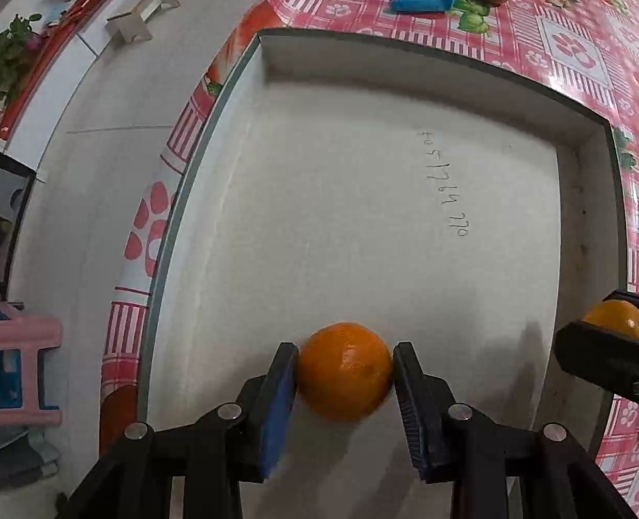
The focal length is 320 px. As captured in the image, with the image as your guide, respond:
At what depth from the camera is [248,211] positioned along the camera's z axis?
157 millimetres

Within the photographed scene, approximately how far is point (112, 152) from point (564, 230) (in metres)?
1.192

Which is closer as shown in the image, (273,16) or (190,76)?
(273,16)

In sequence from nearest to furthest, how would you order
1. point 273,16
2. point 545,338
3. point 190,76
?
point 545,338, point 273,16, point 190,76

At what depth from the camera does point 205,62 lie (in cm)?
93.0

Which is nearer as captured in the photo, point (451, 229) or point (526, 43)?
point (451, 229)

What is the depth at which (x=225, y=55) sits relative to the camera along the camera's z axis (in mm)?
148

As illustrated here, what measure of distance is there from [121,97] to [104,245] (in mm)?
599

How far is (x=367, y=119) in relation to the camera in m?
0.161

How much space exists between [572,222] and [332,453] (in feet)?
0.592

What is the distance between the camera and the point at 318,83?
6.61 inches

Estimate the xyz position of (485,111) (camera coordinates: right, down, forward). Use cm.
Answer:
(9.6, -8.9, 15.6)

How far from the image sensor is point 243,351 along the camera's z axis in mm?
144

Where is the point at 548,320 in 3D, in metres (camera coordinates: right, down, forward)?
(0.118, 0.031, 0.132)

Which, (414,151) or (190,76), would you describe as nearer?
(414,151)

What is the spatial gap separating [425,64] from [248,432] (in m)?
0.179

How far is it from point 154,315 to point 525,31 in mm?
326

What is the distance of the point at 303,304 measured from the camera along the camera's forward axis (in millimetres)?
146

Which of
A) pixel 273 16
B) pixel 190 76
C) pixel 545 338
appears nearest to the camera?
pixel 545 338

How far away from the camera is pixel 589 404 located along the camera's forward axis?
0.104 meters

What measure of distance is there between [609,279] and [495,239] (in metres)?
0.070

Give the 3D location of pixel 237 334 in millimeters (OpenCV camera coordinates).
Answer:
(-39, 35, 146)

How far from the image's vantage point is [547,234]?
14.0 centimetres
